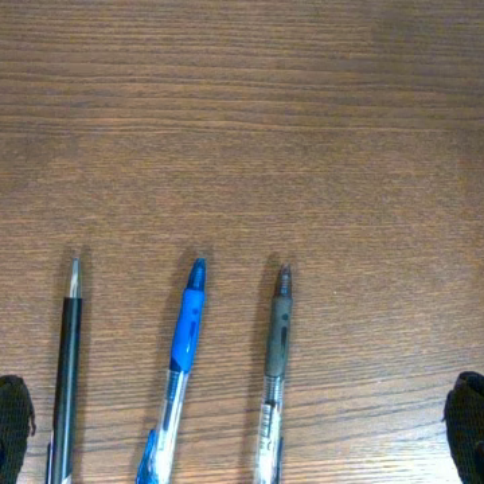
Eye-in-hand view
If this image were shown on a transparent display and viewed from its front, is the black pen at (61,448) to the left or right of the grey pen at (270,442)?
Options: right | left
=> left
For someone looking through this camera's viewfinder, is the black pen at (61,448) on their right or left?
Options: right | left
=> left
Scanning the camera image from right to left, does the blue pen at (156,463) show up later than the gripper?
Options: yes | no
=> yes
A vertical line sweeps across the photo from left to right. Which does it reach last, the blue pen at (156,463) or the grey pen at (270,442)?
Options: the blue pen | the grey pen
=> the grey pen
